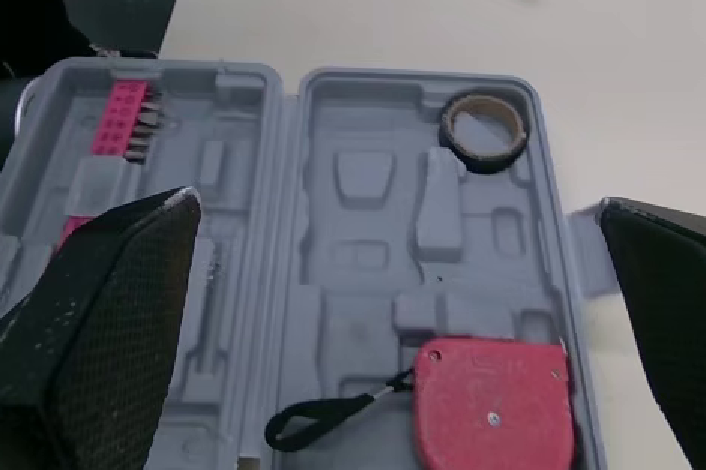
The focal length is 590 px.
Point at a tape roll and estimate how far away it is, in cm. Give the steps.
Position in the image: (472, 104)
Endpoints: (449, 101), (514, 159)
Size in the image = sqrt((514 - 449)^2 + (159 - 101)^2) = 87 px
Physical size: about 4.3 cm
Depth = focal length * physical size / size in the image = 590 * 4.3 / 87 = 29.2 cm
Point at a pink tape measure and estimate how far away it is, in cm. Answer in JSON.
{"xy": [493, 406], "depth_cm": 20.8}
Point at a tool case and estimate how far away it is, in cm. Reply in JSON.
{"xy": [322, 277], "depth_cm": 25.0}
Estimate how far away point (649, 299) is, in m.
0.084
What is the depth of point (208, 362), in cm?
22.1
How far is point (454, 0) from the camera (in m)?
0.352
